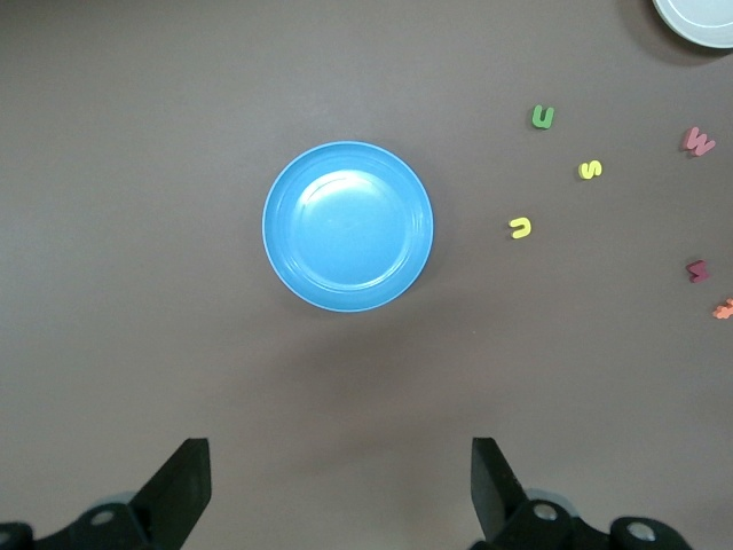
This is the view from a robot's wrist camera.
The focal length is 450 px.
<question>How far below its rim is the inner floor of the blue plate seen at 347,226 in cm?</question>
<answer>1.7</answer>
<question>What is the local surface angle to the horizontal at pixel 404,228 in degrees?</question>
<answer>8</answer>
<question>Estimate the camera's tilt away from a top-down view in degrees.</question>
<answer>11</answer>
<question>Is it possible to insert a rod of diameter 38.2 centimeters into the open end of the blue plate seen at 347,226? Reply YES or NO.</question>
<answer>NO</answer>
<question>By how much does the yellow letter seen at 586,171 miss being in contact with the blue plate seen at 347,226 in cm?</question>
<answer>18.7</answer>
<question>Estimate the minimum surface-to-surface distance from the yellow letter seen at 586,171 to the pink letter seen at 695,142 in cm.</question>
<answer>10.2</answer>
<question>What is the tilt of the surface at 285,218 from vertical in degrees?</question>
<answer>73</answer>
